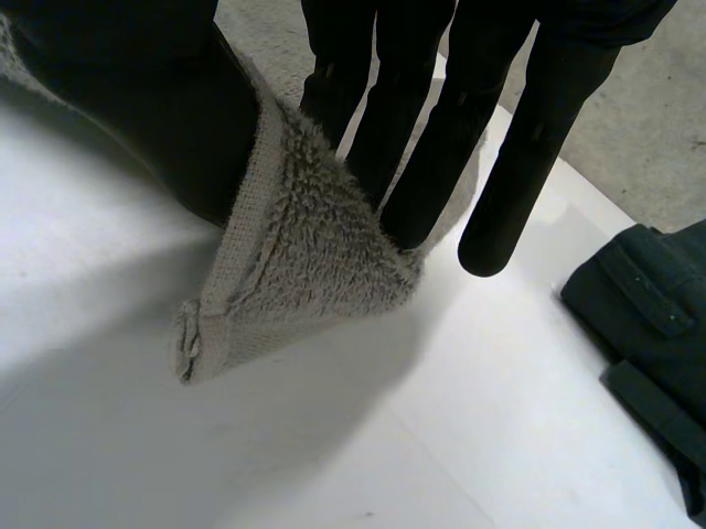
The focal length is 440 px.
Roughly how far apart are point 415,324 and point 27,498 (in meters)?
0.13

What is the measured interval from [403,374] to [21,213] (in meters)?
0.13

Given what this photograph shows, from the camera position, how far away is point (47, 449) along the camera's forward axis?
90 mm

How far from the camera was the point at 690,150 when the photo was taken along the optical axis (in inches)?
20.07

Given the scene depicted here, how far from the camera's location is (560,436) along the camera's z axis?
0.18m

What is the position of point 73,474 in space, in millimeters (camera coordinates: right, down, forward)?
(-58, 45, 90)

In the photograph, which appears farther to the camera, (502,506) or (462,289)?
(462,289)

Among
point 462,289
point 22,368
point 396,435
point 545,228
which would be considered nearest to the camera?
point 22,368

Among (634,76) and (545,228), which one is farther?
(634,76)

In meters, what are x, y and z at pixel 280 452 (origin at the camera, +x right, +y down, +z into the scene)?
(-0.018, 0.050, 0.114)

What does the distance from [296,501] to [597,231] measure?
0.40 metres

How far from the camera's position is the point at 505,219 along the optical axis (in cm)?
12.1

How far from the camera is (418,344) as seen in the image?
170mm

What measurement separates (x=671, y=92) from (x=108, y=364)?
2.063 feet

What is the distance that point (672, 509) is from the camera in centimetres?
18.8

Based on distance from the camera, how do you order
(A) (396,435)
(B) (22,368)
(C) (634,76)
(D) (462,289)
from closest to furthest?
(B) (22,368), (A) (396,435), (D) (462,289), (C) (634,76)

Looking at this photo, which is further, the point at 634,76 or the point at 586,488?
the point at 634,76

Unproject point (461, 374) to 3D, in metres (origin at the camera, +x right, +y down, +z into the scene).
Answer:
(0.044, 0.045, 0.172)

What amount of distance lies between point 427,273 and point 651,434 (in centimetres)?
14.1

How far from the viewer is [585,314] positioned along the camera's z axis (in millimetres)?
248

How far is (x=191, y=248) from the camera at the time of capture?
143mm

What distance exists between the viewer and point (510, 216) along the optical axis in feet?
0.40

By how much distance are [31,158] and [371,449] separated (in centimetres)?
13.8
